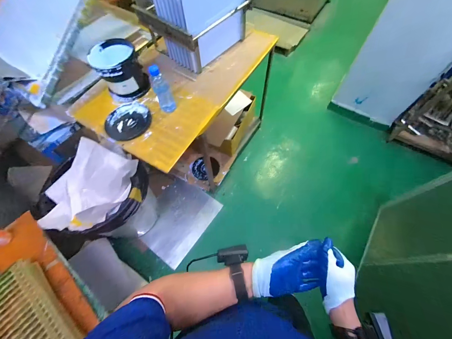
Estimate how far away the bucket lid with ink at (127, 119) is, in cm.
93.7
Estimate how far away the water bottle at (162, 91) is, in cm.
85.0
